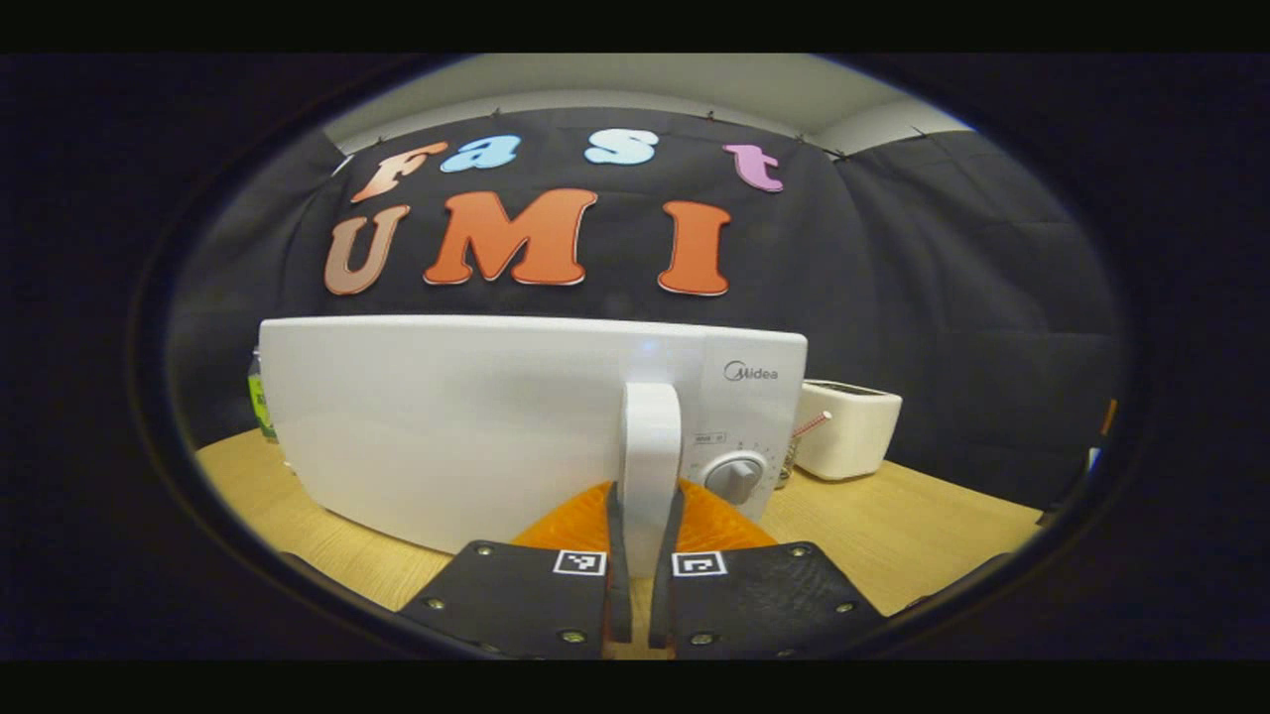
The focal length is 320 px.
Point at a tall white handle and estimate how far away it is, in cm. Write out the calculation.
Pixel: (652, 446)
Edge pixels: (617, 477), (677, 482)
Size in the image = √((677 − 617)² + (482 − 477)²) = 60 px
Real size ≈ 2.4 cm
Distance = focal length × real size / size in the image = 320 × 2.4 / 60 = 12.8 cm
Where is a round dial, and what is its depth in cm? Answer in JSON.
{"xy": [736, 478], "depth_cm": 17.3}
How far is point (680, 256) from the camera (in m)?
0.733
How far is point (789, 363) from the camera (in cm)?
17.0
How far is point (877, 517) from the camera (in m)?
0.233
